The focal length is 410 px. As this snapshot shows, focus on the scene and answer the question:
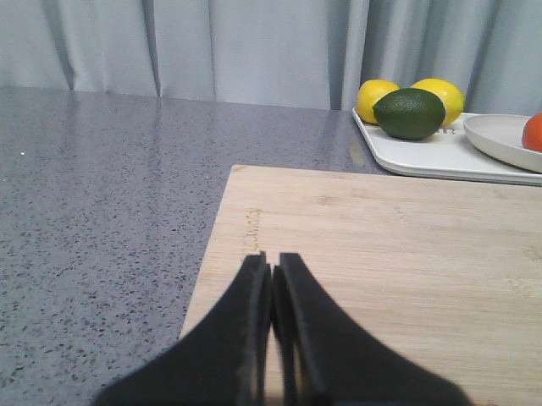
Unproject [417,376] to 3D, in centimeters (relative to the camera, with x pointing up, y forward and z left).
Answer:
(-2.9, 6.3, -2.2)

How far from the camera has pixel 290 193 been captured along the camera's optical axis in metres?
0.333

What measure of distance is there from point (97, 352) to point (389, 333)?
0.135 m

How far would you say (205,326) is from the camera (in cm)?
8.0

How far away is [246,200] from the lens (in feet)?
1.039

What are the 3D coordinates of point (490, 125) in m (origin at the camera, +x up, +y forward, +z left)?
(0.082, 0.583, -0.305)

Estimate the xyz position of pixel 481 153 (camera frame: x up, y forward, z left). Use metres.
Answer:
(0.037, 0.507, -0.254)

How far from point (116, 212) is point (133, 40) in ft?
1.329

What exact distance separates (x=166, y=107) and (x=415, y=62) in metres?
0.410

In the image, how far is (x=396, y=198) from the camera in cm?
34.1

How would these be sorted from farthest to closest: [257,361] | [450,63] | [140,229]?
[450,63] > [140,229] > [257,361]

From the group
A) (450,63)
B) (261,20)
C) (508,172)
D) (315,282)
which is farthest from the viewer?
(450,63)

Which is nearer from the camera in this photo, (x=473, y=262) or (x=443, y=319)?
(x=443, y=319)

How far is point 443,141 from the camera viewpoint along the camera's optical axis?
1.786 ft

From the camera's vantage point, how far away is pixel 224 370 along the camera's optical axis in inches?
2.53

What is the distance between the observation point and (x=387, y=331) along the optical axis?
0.200m

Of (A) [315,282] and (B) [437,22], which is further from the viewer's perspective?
(B) [437,22]

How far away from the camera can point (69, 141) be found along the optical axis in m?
0.452

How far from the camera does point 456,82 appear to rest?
670 millimetres

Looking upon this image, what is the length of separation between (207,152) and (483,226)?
275mm

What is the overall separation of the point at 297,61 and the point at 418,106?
0.222 metres

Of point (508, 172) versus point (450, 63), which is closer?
point (508, 172)

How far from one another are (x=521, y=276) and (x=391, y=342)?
11.1cm
